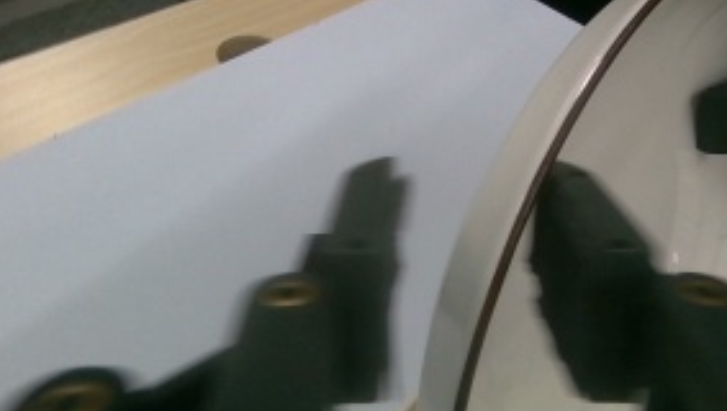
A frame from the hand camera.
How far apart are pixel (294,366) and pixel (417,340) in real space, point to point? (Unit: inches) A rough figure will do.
8 inches.
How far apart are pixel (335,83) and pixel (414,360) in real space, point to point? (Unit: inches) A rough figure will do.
8 inches.
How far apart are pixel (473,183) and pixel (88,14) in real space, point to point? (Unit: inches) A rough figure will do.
59 inches.
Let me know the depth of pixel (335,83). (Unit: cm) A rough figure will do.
38 centimeters.
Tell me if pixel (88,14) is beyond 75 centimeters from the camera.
Yes.
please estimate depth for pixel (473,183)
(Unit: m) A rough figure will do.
0.34 meters.
